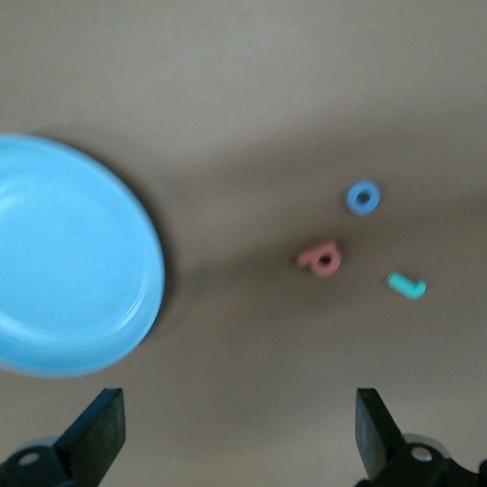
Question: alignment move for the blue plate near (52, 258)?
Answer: left by 16.6 cm, up by 4.0 cm

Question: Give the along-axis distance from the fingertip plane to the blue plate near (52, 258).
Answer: 16.2 cm

